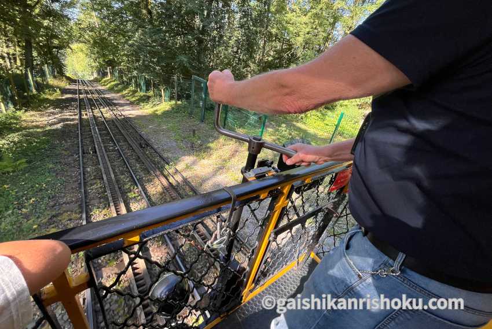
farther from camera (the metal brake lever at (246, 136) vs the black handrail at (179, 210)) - the metal brake lever
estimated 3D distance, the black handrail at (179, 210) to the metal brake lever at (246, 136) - 15.2 inches
